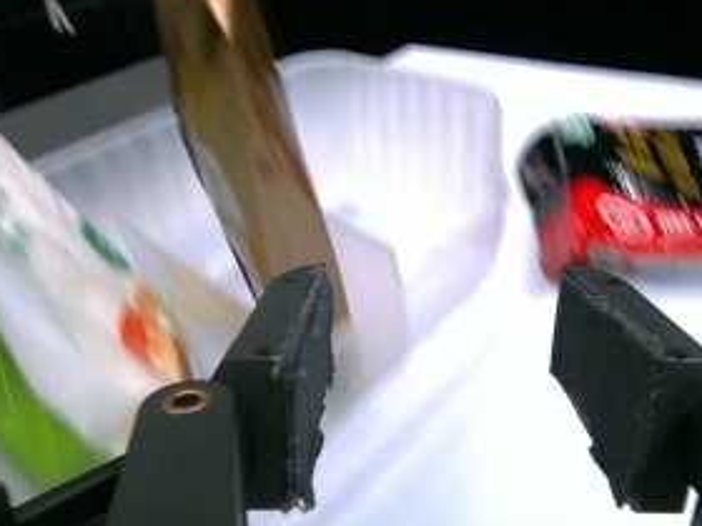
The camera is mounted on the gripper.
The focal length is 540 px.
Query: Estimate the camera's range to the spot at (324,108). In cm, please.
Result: 32.1 cm
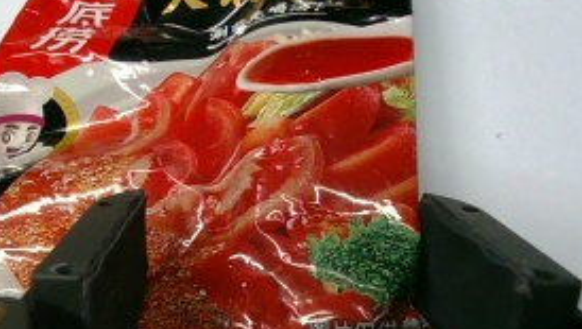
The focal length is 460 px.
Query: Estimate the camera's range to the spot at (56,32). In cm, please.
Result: 15.5 cm
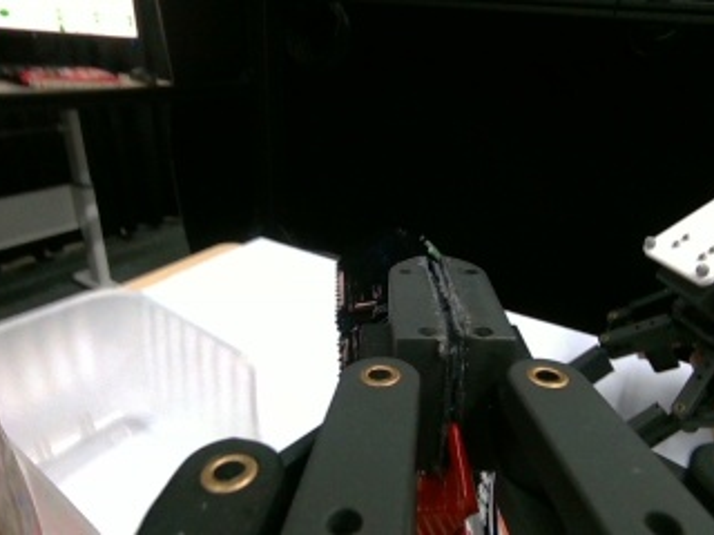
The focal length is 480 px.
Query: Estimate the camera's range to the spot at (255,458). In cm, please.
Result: 5.8 cm
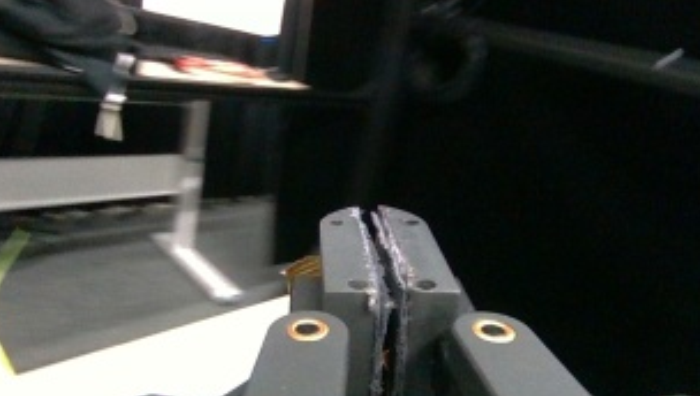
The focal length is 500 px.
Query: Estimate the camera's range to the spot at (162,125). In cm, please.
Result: 177.3 cm
